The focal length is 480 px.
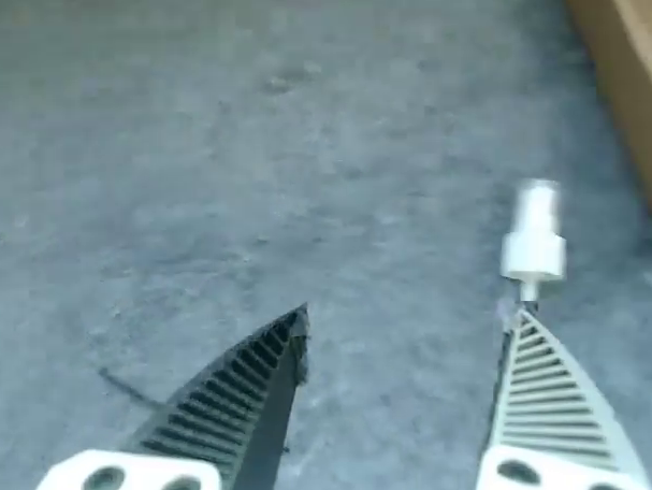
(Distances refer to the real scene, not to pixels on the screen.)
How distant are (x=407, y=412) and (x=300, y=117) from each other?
154 millimetres

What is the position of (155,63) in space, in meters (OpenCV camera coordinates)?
(-0.099, -0.105, 0.282)

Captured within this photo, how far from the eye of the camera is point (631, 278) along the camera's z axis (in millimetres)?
204

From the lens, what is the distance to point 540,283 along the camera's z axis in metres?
0.211

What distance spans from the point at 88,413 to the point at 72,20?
0.236m

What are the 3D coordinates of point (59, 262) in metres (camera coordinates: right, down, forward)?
(-0.149, 0.010, 0.270)

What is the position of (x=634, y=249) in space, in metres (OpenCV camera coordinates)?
(0.129, 0.002, 0.206)

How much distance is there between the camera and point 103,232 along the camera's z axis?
267 millimetres

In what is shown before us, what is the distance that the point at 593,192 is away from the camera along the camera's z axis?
214mm

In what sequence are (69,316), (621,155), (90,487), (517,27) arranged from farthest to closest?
(69,316) > (517,27) > (621,155) > (90,487)

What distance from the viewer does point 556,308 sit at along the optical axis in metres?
0.208

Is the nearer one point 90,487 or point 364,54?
point 90,487

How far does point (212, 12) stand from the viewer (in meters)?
0.280

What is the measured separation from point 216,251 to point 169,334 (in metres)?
0.048

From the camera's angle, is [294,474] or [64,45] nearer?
[294,474]

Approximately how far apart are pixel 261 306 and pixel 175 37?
6.58 inches

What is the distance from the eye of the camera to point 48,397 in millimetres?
256

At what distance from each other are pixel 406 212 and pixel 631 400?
120 millimetres

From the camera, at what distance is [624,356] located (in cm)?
20.0

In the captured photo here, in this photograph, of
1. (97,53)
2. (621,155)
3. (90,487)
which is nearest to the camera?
(90,487)

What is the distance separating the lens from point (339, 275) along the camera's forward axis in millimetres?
232

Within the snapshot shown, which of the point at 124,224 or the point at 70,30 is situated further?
the point at 70,30

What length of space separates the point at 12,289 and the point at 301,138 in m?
0.185
